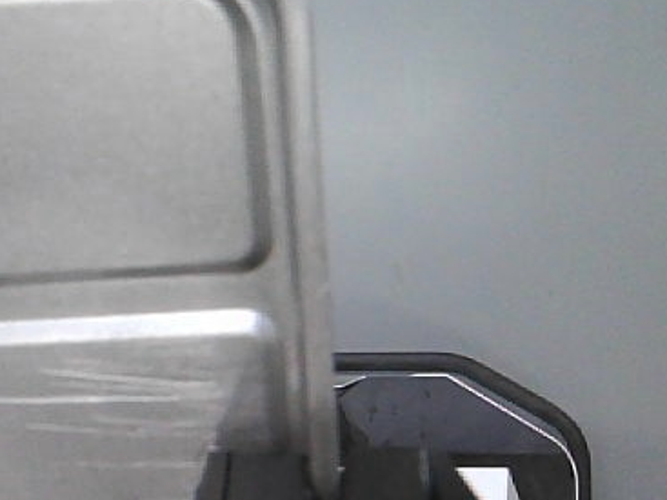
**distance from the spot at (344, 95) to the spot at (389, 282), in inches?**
About 8.6 in.

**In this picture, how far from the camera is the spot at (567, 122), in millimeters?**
About 976 mm.

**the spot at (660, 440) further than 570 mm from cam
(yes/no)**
Yes.

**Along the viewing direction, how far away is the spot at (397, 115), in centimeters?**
About 90.9 cm.

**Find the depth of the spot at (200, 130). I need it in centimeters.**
About 12.6 cm.

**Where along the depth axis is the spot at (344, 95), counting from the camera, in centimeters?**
About 101.8 cm.

